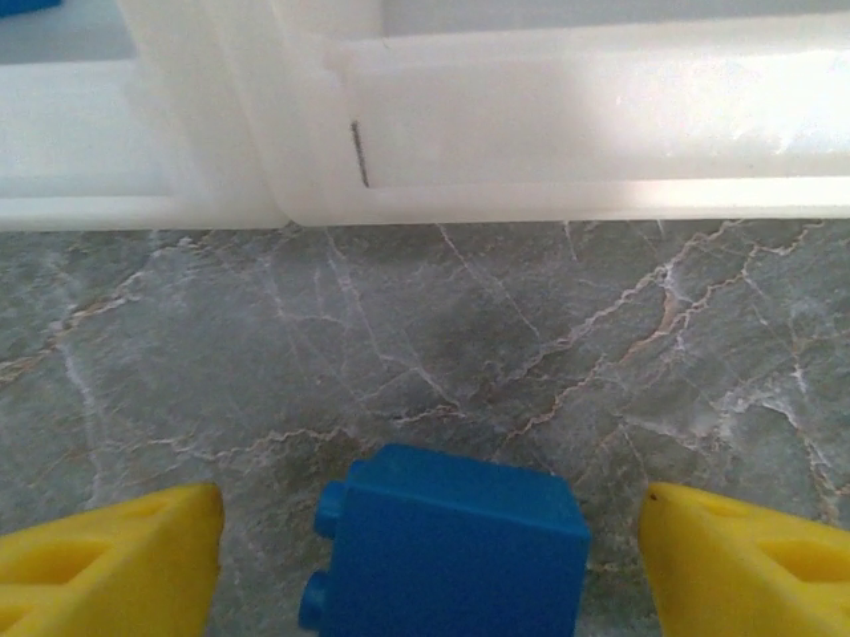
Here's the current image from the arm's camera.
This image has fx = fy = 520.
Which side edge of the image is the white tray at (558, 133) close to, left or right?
right
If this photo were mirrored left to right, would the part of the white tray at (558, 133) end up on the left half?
yes
